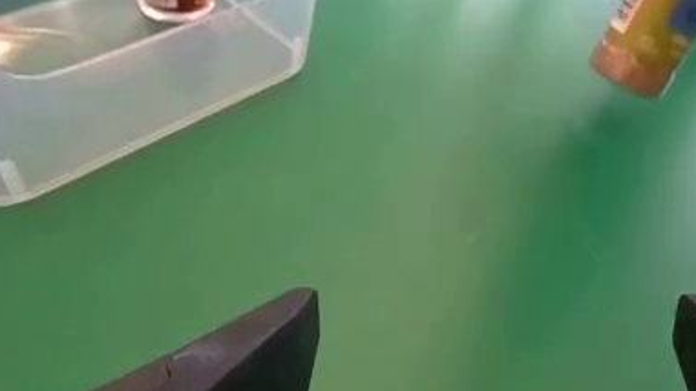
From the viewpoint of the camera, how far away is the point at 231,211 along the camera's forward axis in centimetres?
26.5

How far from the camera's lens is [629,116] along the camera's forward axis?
335 millimetres

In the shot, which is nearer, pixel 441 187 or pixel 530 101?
pixel 441 187

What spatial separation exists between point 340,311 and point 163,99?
12.1cm

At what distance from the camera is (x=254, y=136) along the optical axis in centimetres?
29.7

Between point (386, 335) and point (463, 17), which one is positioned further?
point (463, 17)

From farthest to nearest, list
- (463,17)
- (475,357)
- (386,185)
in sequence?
(463,17)
(386,185)
(475,357)

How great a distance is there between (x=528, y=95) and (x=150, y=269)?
22.3 centimetres

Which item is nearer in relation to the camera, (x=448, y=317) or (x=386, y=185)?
(x=448, y=317)

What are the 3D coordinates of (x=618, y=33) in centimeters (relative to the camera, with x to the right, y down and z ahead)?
(14.0, -8.4, 29.2)

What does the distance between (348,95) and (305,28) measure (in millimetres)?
40

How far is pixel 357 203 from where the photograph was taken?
0.898 feet

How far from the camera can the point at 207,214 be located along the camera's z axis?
263mm

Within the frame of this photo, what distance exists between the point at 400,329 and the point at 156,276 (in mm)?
98

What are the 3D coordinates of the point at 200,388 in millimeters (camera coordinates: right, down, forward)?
(-17, 23, 72)

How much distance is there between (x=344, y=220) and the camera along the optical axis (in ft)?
0.875

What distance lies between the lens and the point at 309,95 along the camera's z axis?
0.319 meters

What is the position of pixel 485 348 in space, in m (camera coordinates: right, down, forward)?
(0.055, 0.061, 0.229)

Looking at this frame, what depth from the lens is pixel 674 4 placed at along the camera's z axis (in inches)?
10.60

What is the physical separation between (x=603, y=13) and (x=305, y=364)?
15.54 inches

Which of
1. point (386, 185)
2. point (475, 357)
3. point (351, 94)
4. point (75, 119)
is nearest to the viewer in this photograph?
point (475, 357)

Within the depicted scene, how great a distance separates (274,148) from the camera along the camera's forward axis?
0.292 meters

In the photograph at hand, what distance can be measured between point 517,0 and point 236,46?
8.76 inches
